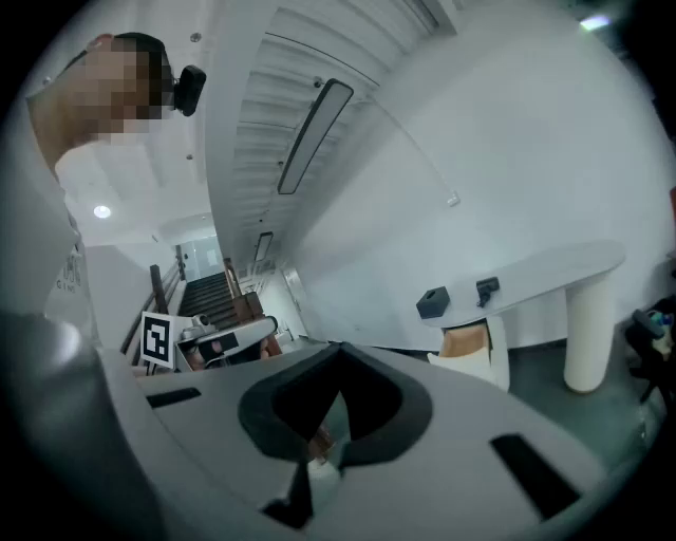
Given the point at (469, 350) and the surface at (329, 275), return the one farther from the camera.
The surface at (329, 275).
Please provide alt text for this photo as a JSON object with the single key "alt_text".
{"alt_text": "Fisheye view of a white-walled interior with a person at the upper left, a staircase in the background and a white table on the right."}
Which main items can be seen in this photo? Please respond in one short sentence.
The photo shows a person, a staircase, a white table, a chair, ceiling lights and part of a gripper with a black-and-white marker nearby.
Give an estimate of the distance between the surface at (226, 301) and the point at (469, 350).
4.34 m.
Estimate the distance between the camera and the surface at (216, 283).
3.61 m.
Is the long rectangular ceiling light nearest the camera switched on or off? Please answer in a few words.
It appears switched off.
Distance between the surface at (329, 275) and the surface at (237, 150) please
1.95 m.
